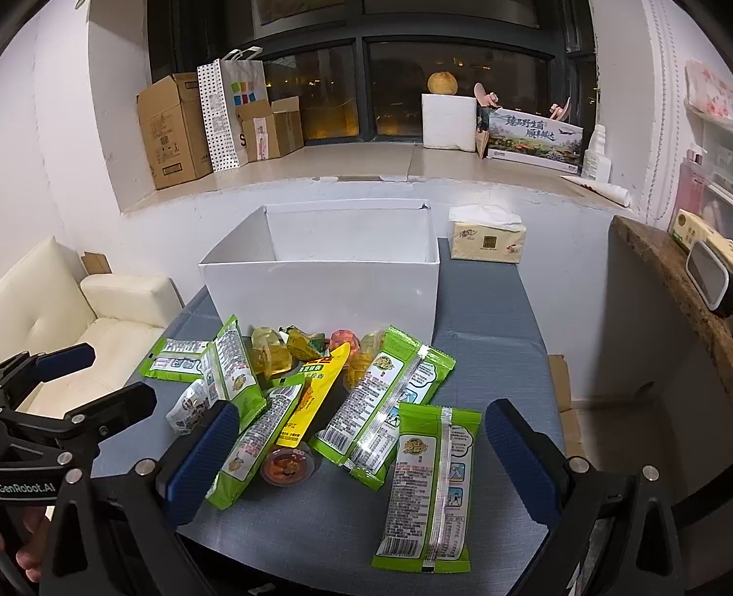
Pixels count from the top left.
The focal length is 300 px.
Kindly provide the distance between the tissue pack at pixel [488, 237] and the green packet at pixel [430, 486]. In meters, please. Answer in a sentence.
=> The vector from the tissue pack at pixel [488, 237] to the green packet at pixel [430, 486] has a length of 0.416m.
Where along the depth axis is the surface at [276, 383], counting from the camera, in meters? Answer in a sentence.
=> From the viewpoint of this photo, the surface at [276, 383] is 0.317m away.
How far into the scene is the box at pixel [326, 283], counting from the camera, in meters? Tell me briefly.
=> The box at pixel [326, 283] sits 0.318m from the camera.
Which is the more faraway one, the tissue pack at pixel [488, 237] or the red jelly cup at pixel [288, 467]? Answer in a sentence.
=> Comparing the red jelly cup at pixel [288, 467] and the tissue pack at pixel [488, 237], the more distant object is the tissue pack.
